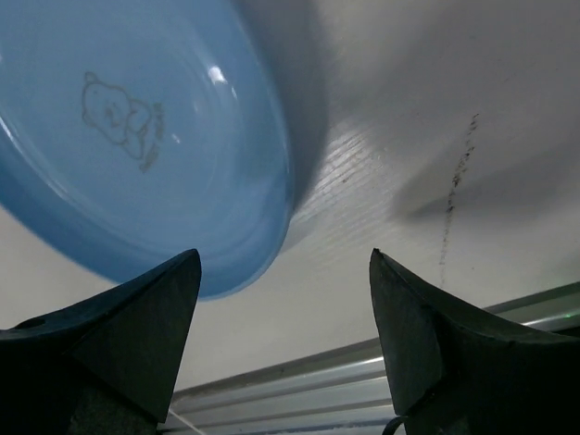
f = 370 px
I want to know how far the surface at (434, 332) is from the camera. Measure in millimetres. 80
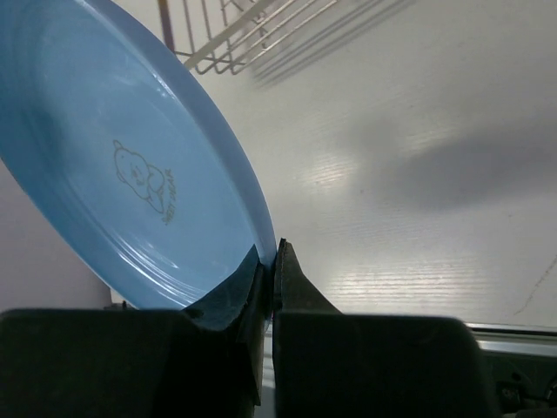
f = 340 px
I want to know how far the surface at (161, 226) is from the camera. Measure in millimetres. 198
